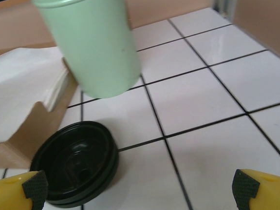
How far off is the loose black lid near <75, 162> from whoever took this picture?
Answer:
About 199 mm.
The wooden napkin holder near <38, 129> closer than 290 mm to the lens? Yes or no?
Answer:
Yes.
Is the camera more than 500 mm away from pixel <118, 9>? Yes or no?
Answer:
No.
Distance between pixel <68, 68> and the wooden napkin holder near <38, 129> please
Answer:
About 115 mm.
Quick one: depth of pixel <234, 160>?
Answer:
About 189 mm.
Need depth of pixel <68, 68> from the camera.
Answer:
About 297 mm.
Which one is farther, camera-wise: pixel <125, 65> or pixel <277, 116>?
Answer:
Pixel <125, 65>.
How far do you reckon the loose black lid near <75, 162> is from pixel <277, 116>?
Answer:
About 225 mm.
